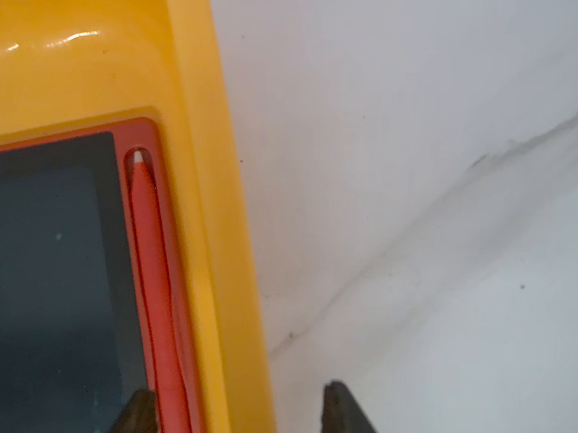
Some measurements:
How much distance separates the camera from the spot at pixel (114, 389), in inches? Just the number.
5.2
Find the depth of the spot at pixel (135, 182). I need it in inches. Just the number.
5.1
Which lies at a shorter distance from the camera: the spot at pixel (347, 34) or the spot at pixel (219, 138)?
spot at pixel (219, 138)
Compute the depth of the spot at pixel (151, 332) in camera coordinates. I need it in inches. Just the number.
5.2
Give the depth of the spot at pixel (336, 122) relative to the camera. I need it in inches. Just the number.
5.6
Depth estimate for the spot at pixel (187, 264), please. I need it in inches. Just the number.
5.3
